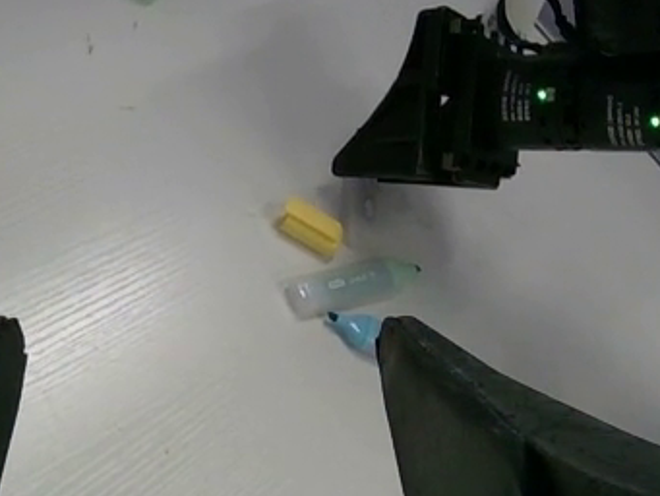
I wonder if the spot at pixel (407, 268) is further away from the camera than the spot at pixel (153, 266). True or false?
true

Estimate the distance from the camera to the blue marker @ (357, 334). Measure in centimeters. Roughly is fine.
47

I'd like to know the distance between the blue marker @ (357, 334) and the spot at pixel (407, 268). Measure in centimeters. Roughly is fine.
7

Camera-wise, the spot at pixel (583, 233) or the spot at pixel (130, 88), which is closer?
spot at pixel (130, 88)

What's the range from the camera to the spot at pixel (80, 123), in centimeters? Roughly is fine.
46

Let me know the depth of the spot at pixel (35, 295). Measure in centimeters. Roughly is fine.
39

